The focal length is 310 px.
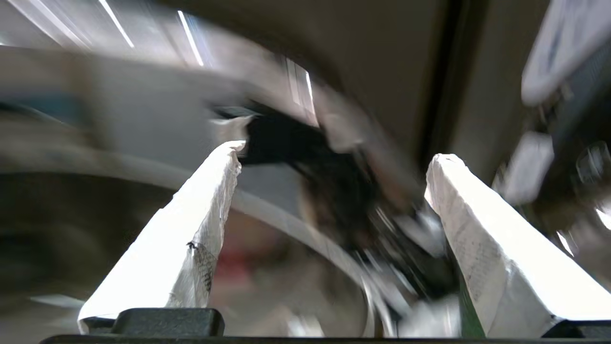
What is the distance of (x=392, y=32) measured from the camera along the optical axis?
30.1cm

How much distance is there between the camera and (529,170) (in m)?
0.472

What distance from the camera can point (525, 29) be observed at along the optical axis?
319 millimetres

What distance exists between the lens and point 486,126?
1.286ft

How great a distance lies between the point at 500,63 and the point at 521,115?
9.6 cm

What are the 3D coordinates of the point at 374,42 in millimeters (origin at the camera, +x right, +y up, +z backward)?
(66, 129, -300)

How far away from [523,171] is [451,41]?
0.854 ft

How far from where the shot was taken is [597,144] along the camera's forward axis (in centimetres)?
50.8

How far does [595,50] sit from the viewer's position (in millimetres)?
372

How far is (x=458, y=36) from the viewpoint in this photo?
327mm

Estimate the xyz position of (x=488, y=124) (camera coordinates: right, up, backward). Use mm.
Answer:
(230, 64, -391)

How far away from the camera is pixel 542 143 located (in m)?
0.448

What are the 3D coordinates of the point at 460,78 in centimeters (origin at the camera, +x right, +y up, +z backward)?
(17.5, 11.1, -35.1)

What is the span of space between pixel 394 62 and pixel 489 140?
183 millimetres

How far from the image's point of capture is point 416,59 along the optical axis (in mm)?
334

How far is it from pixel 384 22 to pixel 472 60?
111mm

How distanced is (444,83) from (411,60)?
6.2 cm

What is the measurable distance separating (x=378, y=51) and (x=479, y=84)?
0.130m
